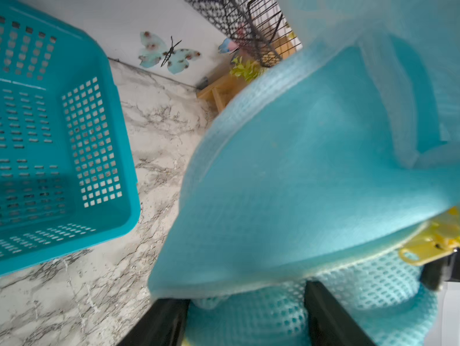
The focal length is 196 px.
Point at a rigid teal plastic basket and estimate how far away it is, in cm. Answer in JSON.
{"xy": [38, 121], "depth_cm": 28.5}
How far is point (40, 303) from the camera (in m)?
0.251
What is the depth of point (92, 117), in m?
0.289
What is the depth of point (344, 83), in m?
0.078
